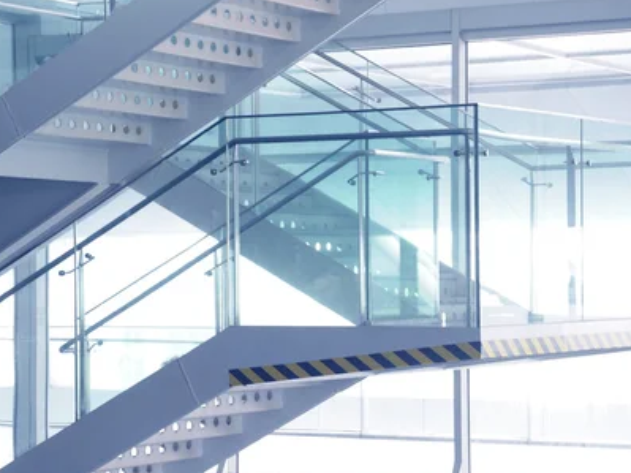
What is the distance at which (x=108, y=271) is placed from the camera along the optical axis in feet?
27.4

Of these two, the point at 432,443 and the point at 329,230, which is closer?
the point at 329,230

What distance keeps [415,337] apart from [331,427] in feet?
22.0

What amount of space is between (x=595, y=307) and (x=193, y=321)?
2.35m

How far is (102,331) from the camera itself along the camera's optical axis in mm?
8380

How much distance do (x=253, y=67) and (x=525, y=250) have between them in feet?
6.55

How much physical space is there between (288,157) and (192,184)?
0.63 meters

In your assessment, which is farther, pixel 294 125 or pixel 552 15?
pixel 552 15

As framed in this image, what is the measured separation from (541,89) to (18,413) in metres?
5.49

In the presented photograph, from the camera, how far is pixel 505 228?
7730 mm

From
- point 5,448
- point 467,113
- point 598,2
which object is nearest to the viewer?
point 467,113

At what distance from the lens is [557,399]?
12.5 m

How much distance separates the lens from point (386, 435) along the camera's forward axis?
13.4m

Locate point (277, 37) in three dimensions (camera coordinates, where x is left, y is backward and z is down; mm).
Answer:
(218, -8488, -1147)

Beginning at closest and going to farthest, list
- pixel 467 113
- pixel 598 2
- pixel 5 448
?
1. pixel 467 113
2. pixel 5 448
3. pixel 598 2

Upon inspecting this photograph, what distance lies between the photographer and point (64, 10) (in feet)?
26.8

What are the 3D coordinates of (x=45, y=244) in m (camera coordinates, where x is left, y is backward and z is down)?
(1.60, -8.76, 0.05)

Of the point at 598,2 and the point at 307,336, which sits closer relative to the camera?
the point at 307,336

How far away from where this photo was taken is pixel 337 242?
7.55m

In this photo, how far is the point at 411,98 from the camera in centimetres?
1125

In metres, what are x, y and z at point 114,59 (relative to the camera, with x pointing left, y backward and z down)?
(1.05, -7.71, -0.92)

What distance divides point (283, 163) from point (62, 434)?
219 cm

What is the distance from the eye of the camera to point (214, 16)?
26.3ft
